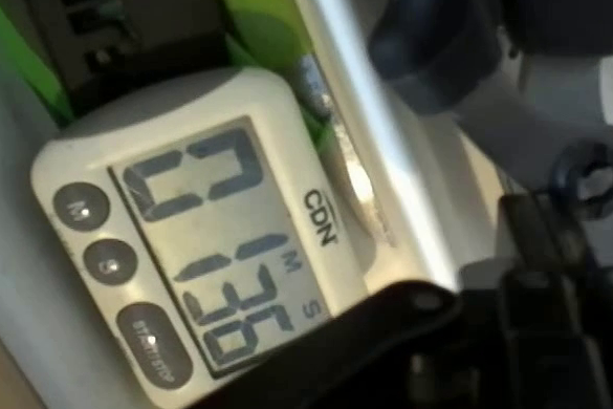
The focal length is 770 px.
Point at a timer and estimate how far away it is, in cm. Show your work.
Pixel: (177, 181)
Edges: (87, 287), (317, 160)
Size in the image = √((317 − 87)² + (287 − 160)²) = 263 px
Real size ≈ 6.2 cm
Distance from the camera = focal length × real size ÷ size in the image = 770 × 6.2 ÷ 263 = 18.2 cm
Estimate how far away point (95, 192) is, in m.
0.173
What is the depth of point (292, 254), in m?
0.192
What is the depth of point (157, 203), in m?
0.179
